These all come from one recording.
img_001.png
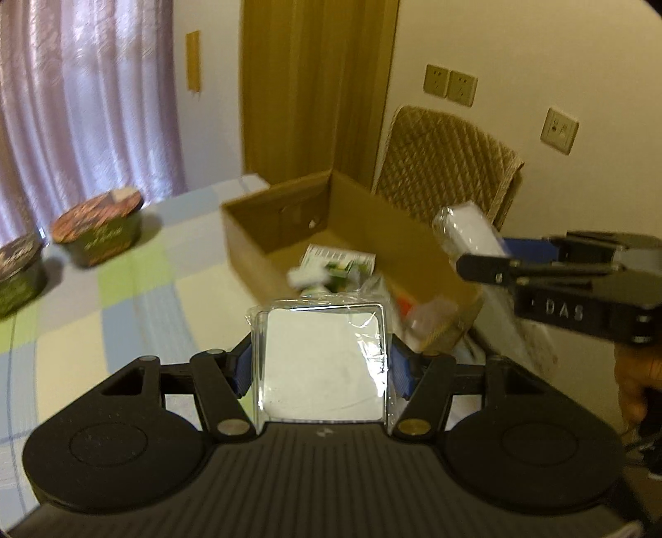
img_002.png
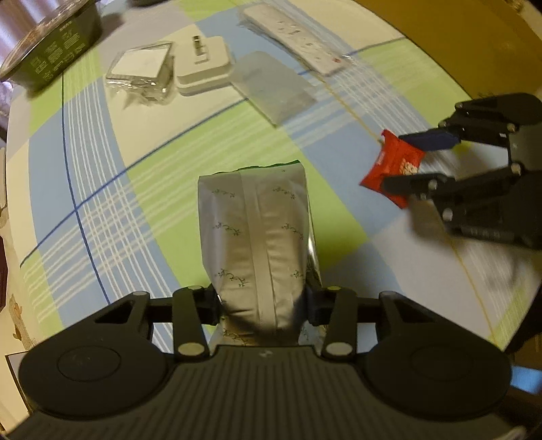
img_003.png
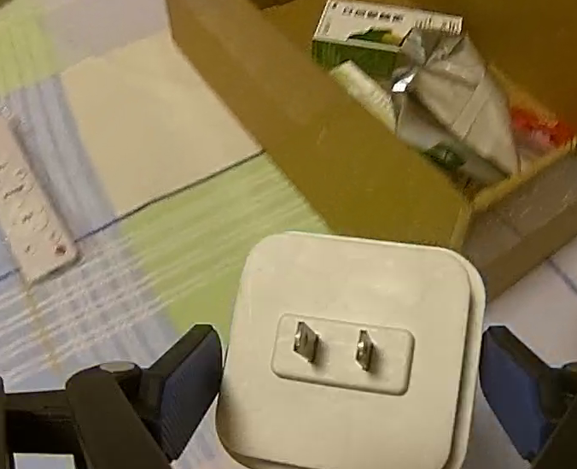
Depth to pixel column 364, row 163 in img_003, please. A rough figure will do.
about 322 millimetres
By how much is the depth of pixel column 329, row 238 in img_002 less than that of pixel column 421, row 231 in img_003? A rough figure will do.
106 millimetres
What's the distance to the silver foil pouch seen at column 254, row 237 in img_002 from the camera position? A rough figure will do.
about 116 millimetres
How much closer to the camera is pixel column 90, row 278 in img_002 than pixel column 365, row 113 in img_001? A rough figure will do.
590 millimetres
